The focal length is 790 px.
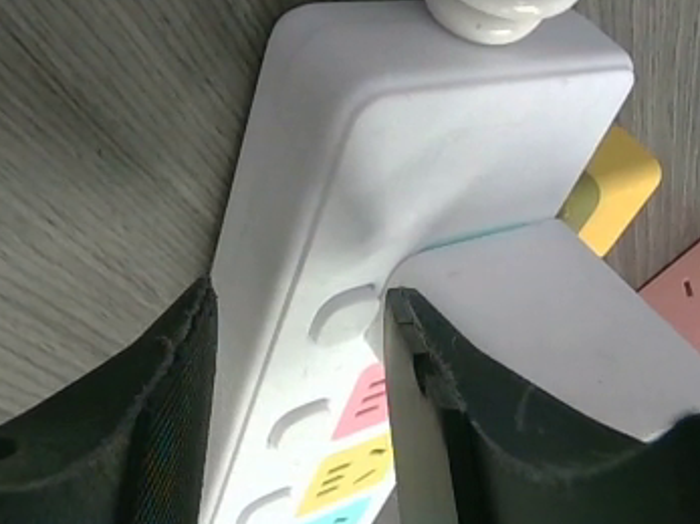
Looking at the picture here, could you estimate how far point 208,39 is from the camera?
0.457ft

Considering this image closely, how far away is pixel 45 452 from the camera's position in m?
0.07

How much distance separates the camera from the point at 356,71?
129 millimetres

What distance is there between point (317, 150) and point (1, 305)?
0.08m

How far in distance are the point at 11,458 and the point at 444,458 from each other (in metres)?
0.04

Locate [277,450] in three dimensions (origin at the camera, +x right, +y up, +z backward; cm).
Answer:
(-1.9, -4.8, -20.5)

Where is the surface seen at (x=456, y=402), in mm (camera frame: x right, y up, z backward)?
(12, -15, -89)

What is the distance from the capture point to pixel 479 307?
0.17 metres

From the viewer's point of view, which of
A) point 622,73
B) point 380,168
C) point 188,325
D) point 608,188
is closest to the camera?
point 188,325

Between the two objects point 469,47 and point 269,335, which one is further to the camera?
point 269,335

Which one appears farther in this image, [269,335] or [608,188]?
[608,188]

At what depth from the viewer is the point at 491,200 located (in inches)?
6.64

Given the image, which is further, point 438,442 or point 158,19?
point 158,19

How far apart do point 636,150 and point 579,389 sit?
0.291 feet

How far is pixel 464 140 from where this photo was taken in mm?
148

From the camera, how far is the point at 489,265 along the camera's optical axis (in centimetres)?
17.4

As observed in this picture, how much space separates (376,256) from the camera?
6.38 inches

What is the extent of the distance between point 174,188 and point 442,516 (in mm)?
98

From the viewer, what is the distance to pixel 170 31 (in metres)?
0.13

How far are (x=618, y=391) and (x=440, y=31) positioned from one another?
79mm

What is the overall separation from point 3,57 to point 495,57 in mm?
85

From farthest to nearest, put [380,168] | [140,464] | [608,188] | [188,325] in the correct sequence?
[608,188]
[380,168]
[188,325]
[140,464]

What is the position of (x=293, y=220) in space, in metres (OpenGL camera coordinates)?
(-0.010, 0.008, -0.145)
